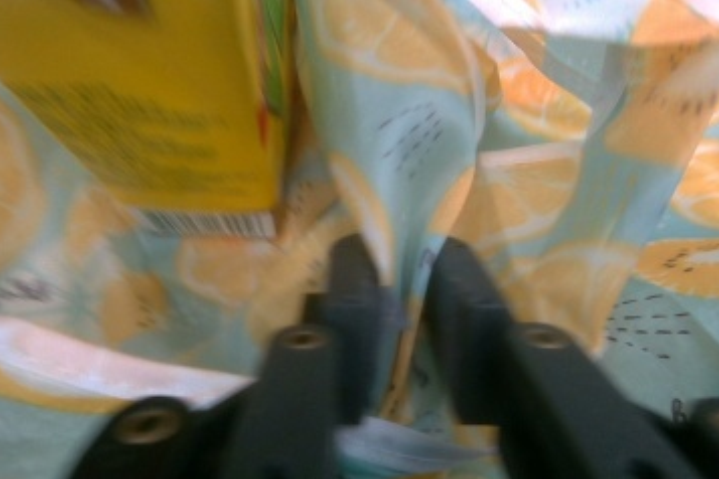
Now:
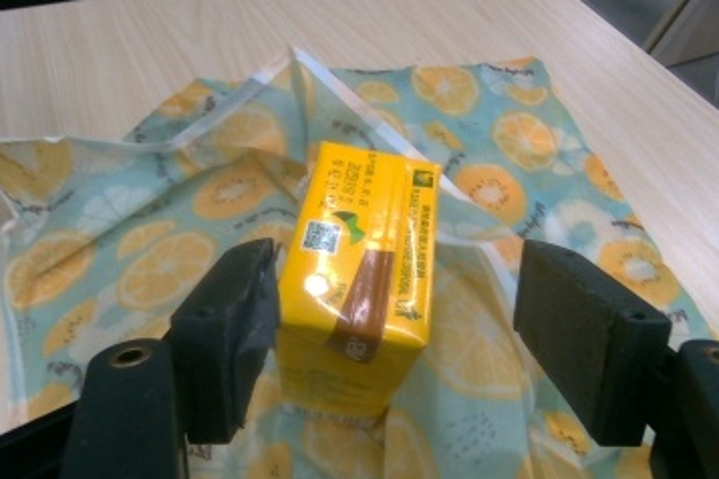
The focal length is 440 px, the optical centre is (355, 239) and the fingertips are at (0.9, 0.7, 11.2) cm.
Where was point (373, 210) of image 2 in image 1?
out of view
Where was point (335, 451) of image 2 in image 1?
[221, 272]
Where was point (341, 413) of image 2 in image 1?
[213, 209]
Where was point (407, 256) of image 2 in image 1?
out of view
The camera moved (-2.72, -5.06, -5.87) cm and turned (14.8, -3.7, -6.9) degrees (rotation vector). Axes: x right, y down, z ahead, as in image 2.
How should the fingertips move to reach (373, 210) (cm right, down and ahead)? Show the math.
Match in image 1: out of view, so can't triangulate
Estimated depth ≈ 13.0 cm
Right of the camera = (x − centre x) × depth / focal length = (373 − 355) × 13.0 / 440 = 0.5 cm
Down from the camera = (y − centre y) × depth / focal length = (210 − 239) × 13.0 / 440 = -0.9 cm
From the fingertips = (right, down, depth) − fingertips = (0.5, -0.9, 13.0) − (0.9, 0.7, 11.2) = (-0.4, -1.6, 1.8) cm
Between the fingers? no
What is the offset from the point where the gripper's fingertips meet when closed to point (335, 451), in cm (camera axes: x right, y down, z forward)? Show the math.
Match in image 1: (221, 272)
Lens distortion: small
Corrected for the turn = (221, 272) rotated by (-14.8, 3.7, 6.9) degrees = (236, 374)
Disparity in x = 236 − 335 = -99 px
Pixels from centre = 236 − 355 = -119 px
Depth = (focal length × move right − pixels from centre × move ahead) / disparity = (440 × (-2.72) − (-119) × (-5.87)) / (-99) = (-1196.8 − 698.53) / (-99) = -1895.33 / (-99) = 19.1 cm
Right of the camera ≈ -0.9 cm
Down from the camera ≈ 9.4 cm
From the fingertips = (right, down, depth) − fingertips = (-0.9, 9.4, 19.1) − (0.9, 0.7, 11.2) = (-1.8, 8.7, 7.9) cm
Between the fingers? no
